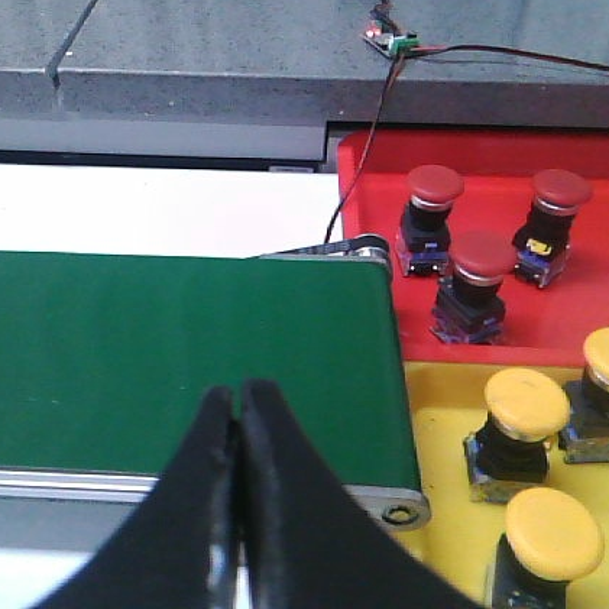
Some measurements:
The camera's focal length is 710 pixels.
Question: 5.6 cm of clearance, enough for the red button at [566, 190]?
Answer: yes

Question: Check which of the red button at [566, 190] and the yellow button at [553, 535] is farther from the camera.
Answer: red button

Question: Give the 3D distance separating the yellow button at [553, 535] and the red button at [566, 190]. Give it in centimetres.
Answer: 24.6

